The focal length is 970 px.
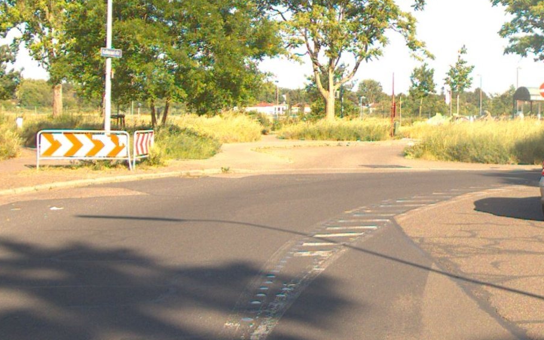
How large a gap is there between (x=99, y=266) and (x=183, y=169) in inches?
581

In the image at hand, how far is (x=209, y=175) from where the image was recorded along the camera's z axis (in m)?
23.5

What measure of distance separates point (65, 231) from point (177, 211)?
8.30 feet

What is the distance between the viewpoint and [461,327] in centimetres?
715

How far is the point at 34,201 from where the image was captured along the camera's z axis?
1727 cm

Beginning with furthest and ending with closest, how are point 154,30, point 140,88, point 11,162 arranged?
point 140,88 → point 154,30 → point 11,162

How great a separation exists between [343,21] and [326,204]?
35038mm

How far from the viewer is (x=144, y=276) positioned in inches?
367

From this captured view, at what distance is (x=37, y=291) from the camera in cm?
872

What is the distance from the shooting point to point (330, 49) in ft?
163

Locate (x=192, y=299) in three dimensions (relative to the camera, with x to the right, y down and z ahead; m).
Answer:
(-0.65, 1.02, 8.22)

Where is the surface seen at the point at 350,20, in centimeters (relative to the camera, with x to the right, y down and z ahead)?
(459, -843, 5660)

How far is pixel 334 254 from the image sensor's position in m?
10.8

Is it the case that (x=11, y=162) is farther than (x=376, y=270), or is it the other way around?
(x=11, y=162)

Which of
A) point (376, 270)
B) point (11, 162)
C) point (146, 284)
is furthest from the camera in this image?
point (11, 162)

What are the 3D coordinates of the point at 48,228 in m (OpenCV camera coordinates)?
(-2.94, 0.73, 13.27)

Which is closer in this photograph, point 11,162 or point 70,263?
point 70,263

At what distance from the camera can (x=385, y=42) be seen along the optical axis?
58773 millimetres

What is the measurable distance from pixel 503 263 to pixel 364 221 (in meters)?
4.14

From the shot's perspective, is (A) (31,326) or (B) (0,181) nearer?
(A) (31,326)

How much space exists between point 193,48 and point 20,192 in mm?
12172

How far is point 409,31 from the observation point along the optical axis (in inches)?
2097

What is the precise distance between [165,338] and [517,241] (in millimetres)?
6707
